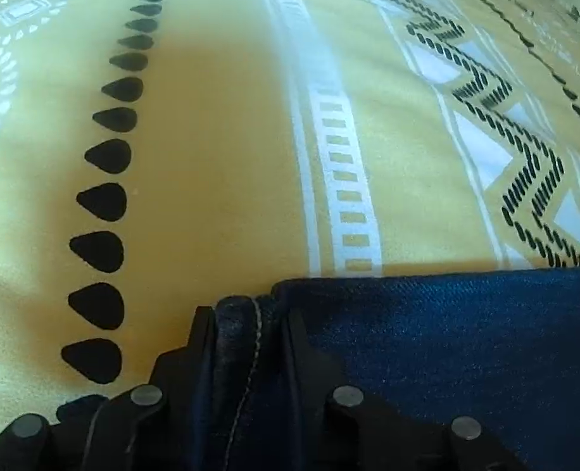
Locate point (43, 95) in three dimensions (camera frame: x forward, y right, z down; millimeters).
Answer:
(155, -121, -70)

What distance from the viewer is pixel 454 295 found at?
12.2 cm

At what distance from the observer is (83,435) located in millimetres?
57

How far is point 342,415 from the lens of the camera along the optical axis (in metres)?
0.065

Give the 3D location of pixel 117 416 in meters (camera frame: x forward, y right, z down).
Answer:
(0.058, -0.030, 0.033)

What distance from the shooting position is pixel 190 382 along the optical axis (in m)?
0.073

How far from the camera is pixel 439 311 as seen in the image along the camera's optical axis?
4.67 inches

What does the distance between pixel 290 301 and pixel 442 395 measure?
2.29 inches

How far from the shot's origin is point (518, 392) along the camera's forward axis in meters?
0.115

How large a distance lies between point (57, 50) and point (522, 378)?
0.274 meters

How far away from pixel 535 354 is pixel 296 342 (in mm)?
102

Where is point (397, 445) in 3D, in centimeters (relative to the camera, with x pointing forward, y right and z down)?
(5.7, 1.9, 3.5)

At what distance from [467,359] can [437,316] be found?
19 mm

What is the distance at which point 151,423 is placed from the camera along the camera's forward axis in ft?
0.198

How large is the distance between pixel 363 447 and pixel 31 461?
55 millimetres

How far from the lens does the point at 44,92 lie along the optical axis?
15.6 centimetres

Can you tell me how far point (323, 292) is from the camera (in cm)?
11.3

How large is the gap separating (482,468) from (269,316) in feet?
0.228
